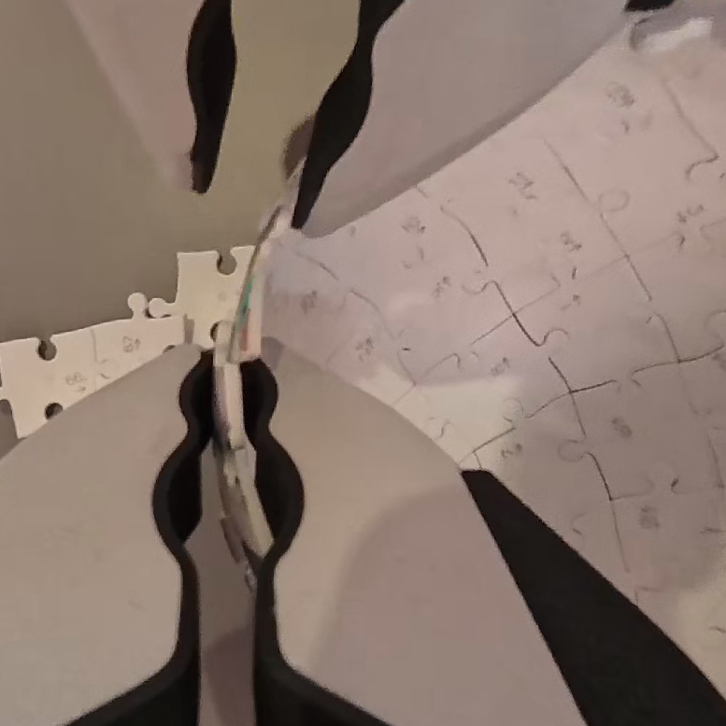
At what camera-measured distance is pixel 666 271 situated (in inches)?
6.74

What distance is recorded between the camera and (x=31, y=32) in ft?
0.683

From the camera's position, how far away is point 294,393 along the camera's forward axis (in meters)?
0.110

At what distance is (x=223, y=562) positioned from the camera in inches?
8.12

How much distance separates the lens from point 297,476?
9.3 centimetres
